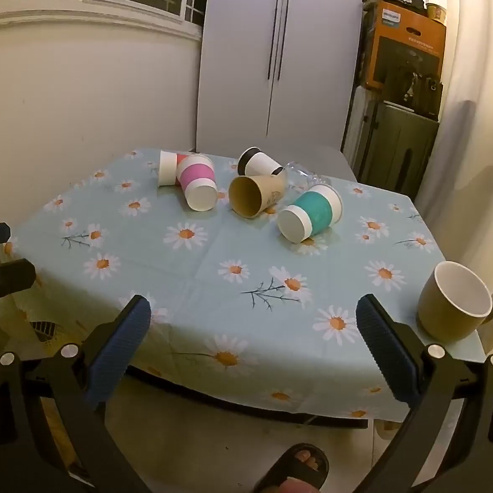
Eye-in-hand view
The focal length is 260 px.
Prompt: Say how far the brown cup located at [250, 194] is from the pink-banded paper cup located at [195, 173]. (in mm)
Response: 101 mm

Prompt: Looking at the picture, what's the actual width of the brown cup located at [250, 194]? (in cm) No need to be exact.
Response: 6 cm

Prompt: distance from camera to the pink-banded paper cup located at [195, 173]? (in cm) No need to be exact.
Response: 42 cm

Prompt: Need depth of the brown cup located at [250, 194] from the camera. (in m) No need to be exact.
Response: 0.43 m

